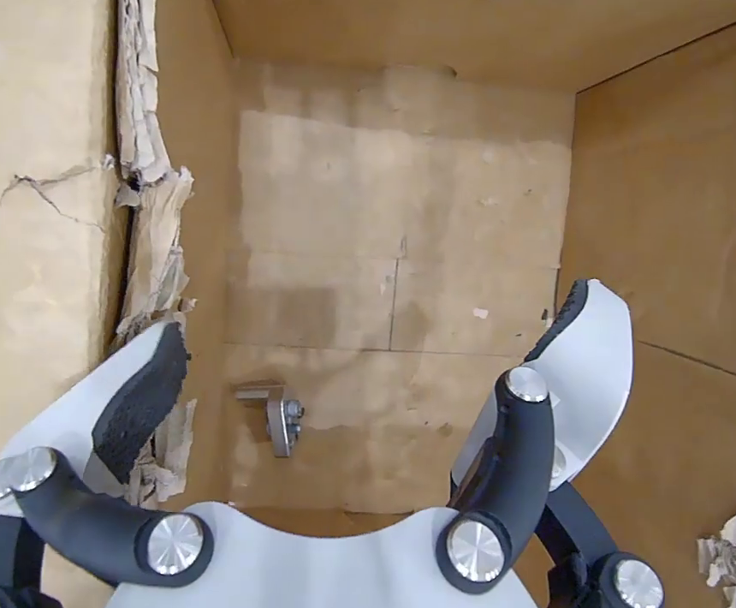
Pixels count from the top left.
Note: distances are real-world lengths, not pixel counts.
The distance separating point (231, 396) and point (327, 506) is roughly 104 mm.
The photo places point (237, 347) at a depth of 274 mm.
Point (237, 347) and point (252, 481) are 93 mm apart.
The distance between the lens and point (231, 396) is 277 mm.
